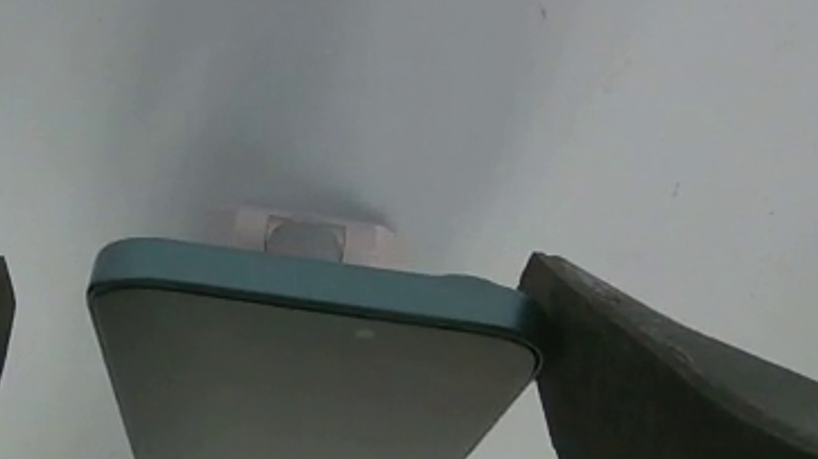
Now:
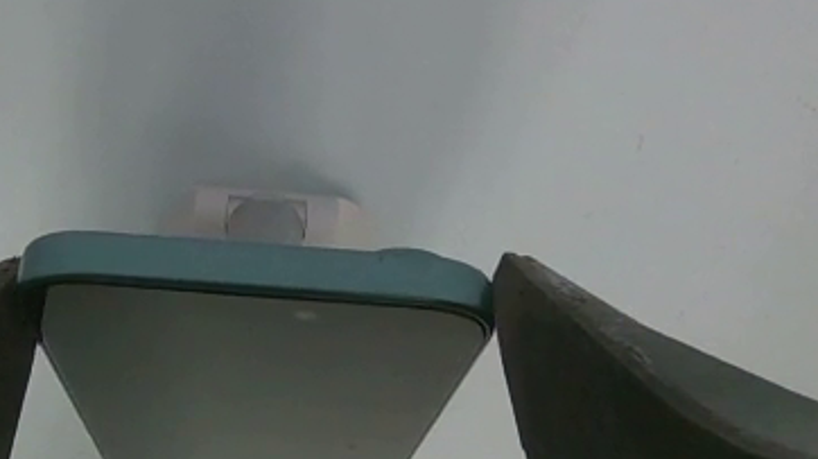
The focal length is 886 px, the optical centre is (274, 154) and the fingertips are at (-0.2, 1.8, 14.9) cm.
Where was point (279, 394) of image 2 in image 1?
[323, 410]
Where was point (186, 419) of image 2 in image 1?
[227, 430]
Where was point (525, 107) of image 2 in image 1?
[560, 142]
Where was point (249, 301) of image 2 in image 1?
[310, 315]
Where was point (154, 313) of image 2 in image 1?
[211, 322]
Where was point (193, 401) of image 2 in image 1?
[237, 412]
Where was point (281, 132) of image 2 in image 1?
[316, 155]
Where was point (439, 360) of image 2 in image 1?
[485, 388]
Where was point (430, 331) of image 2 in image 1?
[480, 357]
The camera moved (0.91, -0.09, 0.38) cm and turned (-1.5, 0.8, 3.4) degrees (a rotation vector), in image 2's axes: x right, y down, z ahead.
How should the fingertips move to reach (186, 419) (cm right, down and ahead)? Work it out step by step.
Same point in image 1: (227, 430)
Lens distortion: small
Corrected for the turn = (227, 430) rotated by (1.5, -0.8, -3.4) degrees = (231, 408)
Parallax in x = 231 - 186 = 45 px
Pixels from centre = 231 - 274 = -43 px
Depth = (focal length × move right - pixels from centre × move ahead) / parallax = (886 × 0.91 - (-43) × 0.38) / 45 = (806.26 - (-16.34)) / 45 = 822.6 / 45 = 18.3 cm
Right of the camera = (x - centre x) × depth / focal length = (186 - 274) × 18.3 / 886 = -1.8 cm
Down from the camera = (y - centre y) × depth / focal length = (419 - 154) × 18.3 / 886 = 5.5 cm
Offset = (right, down, depth) - fingertips = (-1.8, 5.5, 18.3) - (-0.2, 1.8, 14.9) = (-1.6, 3.7, 3.4) cm
Between the fingers? no
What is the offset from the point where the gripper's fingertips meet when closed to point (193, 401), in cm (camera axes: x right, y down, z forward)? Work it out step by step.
Same point in image 1: (237, 412)
Lens distortion: small
Corrected for the turn = (237, 412) rotated by (1.5, -0.8, -3.4) degrees = (240, 389)
Parallax in x = 240 - 193 = 47 px
Pixels from centre = 240 - 274 = -34 px
Depth = (focal length × move right - pixels from centre × move ahead) / parallax = (886 × 0.91 - (-34) × 0.38) / 47 = (806.26 - (-12.92)) / 47 = 819.18 / 47 = 17.4 cm
Right of the camera = (x - centre x) × depth / focal length = (193 - 274) × 17.4 / 886 = -1.6 cm
Down from the camera = (y - centre y) × depth / focal length = (401 - 154) × 17.4 / 886 = 4.9 cm
Offset = (right, down, depth) - fingertips = (-1.6, 4.9, 17.4) - (-0.2, 1.8, 14.9) = (-1.4, 3.1, 2.5) cm
Between the fingers? no
